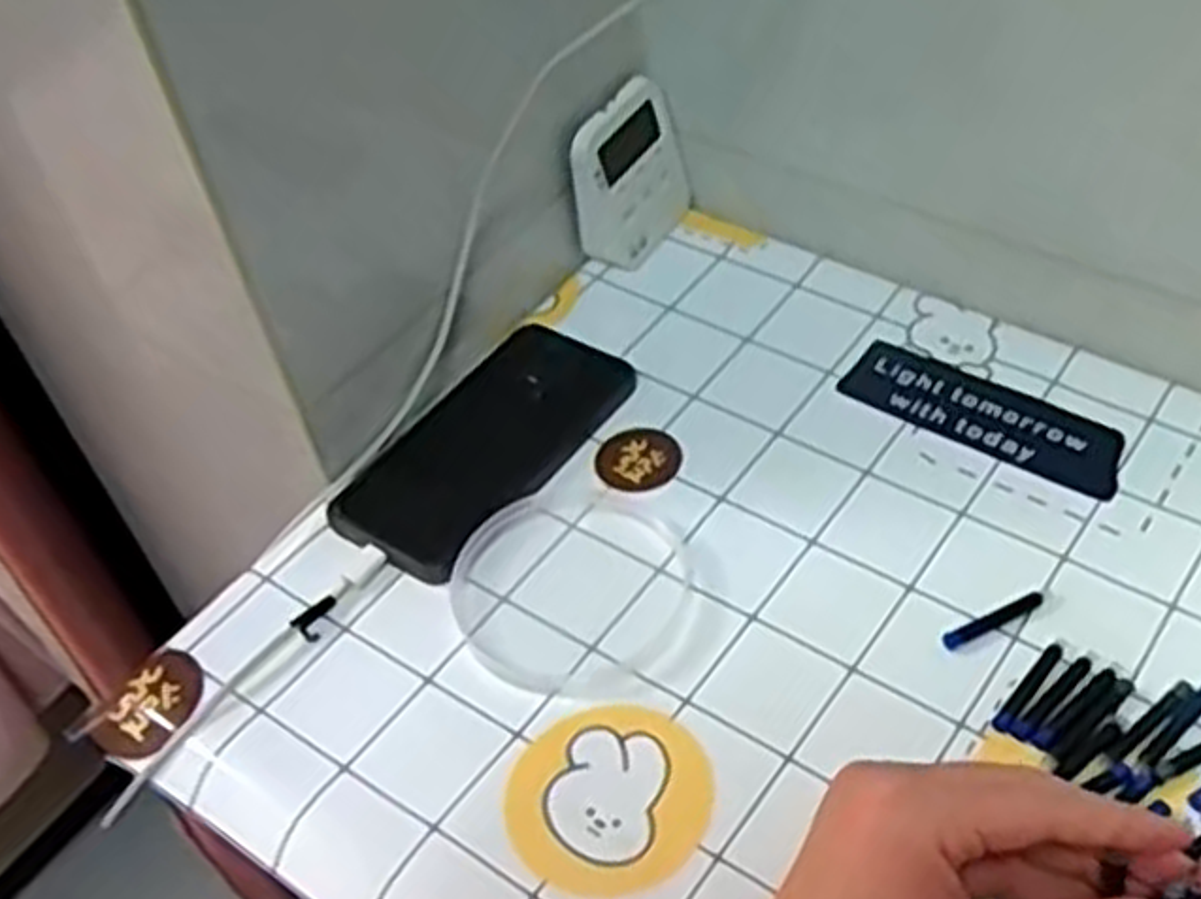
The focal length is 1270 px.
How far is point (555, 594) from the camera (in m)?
0.540
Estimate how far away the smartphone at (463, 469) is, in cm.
59.7
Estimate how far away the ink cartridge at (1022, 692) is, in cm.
49.9
